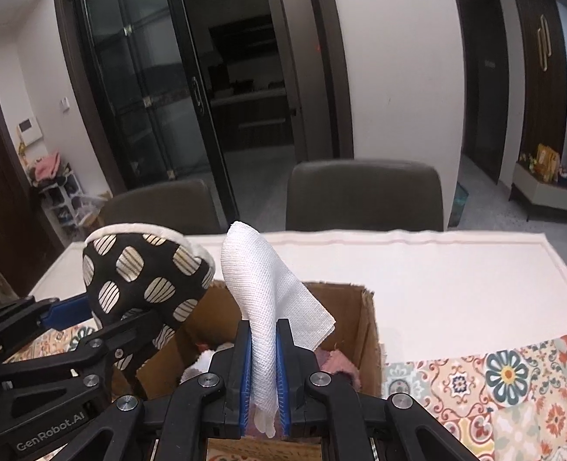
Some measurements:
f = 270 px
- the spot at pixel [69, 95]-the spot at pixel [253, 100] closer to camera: The spot at pixel [69, 95].
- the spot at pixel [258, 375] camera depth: 10 cm.
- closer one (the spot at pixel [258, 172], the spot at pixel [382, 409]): The spot at pixel [382, 409].
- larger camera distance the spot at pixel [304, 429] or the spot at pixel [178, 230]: The spot at pixel [178, 230].
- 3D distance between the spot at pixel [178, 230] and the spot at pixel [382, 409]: 66 cm.
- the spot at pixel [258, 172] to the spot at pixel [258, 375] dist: 277 cm.
